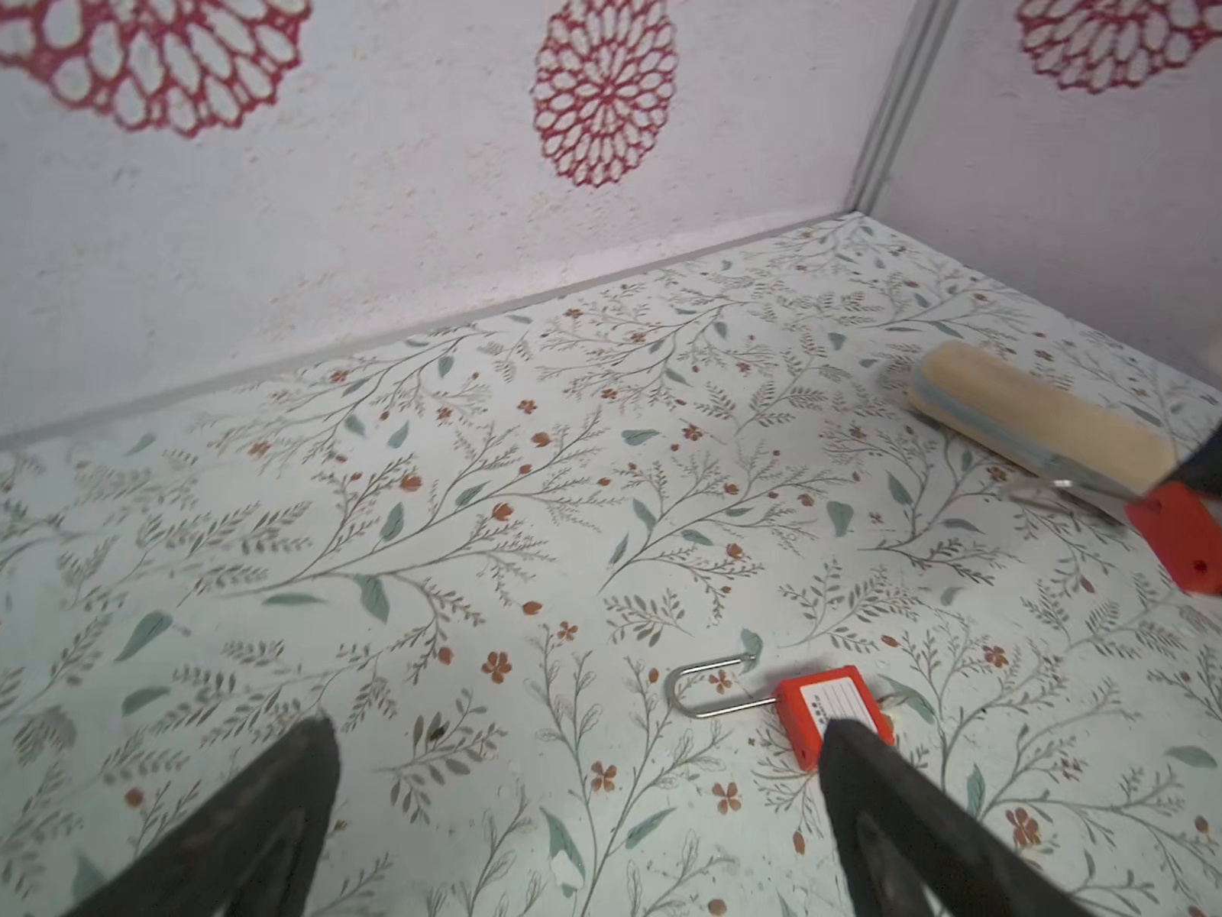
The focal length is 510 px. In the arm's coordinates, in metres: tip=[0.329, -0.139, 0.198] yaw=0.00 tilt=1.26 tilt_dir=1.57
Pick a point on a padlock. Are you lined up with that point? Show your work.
Padlock: at (813, 698)
Going straight down, the gripper lands at: (571, 902)
Offset right in the picture ≈ 0.127 m
Offset up in the picture ≈ 0.075 m
Picture right, in the arm's axes = (cos(yaw), sin(yaw)) = (cos(0.00), sin(0.00)) = (1.000, 0.000)
Picture up, in the arm's axes = (-sin(yaw), cos(yaw)) = (0.000, 1.000)
Move = offset right · picture right + offset up · picture up = 0.127 · (1.000, 0.000) + 0.075 · (0.000, 1.000) = (0.127, 0.075) m
Goal = tip + move = (0.329, -0.139) + (0.127, 0.075) = (0.456, -0.064) m
Distance to move = √(0.127² + 0.075²) = 0.147 m
Lined up (within 0.02 m)? 0.147 ≥ 0.02, so no
